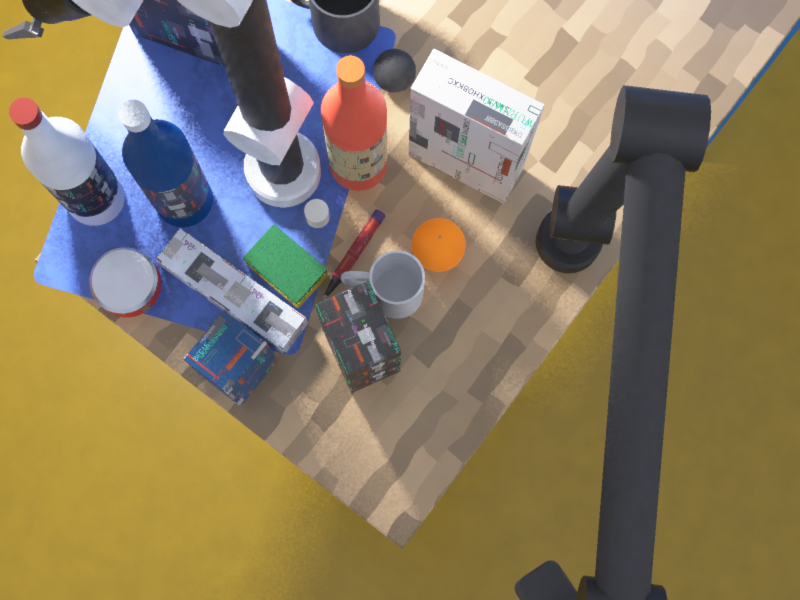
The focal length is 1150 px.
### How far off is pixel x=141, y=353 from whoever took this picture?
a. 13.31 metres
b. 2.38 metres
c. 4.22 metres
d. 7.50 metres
b

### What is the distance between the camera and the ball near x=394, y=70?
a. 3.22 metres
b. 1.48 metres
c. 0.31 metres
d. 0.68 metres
b

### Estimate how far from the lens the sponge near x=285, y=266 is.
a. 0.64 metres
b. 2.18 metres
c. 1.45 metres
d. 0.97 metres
c

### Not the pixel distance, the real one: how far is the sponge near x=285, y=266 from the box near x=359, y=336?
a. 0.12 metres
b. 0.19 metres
b

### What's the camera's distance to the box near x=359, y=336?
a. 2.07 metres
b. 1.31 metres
b

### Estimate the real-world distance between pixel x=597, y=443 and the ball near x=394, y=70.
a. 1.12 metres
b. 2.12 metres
a

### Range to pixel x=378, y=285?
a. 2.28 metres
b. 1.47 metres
b

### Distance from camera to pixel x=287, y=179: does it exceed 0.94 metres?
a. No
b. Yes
b

